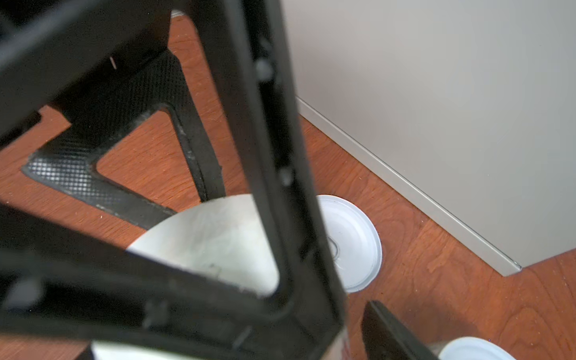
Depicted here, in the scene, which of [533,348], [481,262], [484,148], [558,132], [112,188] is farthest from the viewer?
[481,262]

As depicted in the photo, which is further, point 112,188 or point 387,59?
point 387,59

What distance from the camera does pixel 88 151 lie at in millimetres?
86

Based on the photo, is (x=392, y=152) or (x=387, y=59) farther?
(x=392, y=152)

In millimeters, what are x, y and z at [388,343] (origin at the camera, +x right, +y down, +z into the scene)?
(29, 45, 86)

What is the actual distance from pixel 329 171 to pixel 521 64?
18.6 centimetres

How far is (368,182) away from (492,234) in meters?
0.121

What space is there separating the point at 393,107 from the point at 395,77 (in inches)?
1.13

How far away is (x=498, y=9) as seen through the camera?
0.196m

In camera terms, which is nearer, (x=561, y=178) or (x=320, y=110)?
(x=561, y=178)

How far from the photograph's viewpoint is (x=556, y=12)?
0.182 meters

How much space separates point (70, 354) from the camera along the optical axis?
7.65 inches

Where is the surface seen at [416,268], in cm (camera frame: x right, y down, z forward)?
(12.5, 8.2, 29.2)

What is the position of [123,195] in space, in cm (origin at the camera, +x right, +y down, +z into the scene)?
(-6.2, 0.5, 9.3)

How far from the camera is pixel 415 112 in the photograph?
0.897 ft

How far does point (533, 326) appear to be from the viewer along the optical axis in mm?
286

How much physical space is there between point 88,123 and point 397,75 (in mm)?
260

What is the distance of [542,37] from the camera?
0.192 m

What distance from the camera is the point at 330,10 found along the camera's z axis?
10.70 inches

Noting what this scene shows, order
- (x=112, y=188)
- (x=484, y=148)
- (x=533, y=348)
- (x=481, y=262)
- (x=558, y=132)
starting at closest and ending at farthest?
(x=112, y=188)
(x=558, y=132)
(x=484, y=148)
(x=533, y=348)
(x=481, y=262)

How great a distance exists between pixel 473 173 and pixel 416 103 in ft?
0.257

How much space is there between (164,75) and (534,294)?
1.250ft

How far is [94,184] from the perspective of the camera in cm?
8.8
